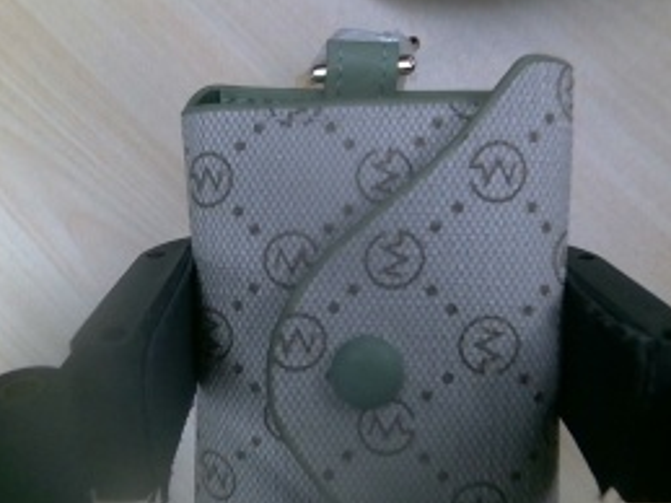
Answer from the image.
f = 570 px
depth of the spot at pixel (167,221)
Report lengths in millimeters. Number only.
165

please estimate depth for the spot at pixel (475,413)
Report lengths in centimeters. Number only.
8.0

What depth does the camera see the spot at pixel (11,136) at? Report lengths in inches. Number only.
6.4

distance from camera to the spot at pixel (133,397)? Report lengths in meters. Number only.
0.067

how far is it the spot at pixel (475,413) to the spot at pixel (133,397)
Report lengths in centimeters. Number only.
4.6

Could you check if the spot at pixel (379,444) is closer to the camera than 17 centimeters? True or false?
True.

